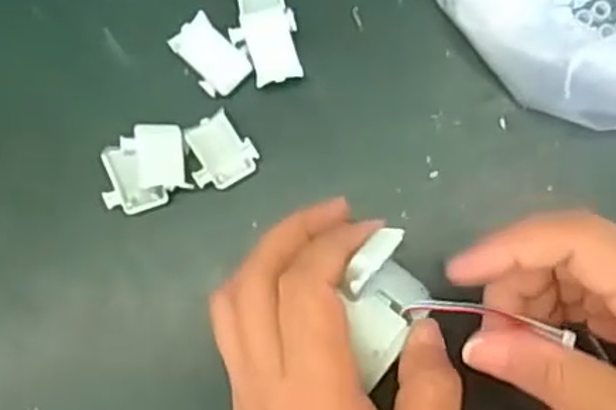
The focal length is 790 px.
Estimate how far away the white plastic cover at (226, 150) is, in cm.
35.4
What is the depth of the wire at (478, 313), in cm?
28.9
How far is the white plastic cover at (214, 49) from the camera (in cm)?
35.6
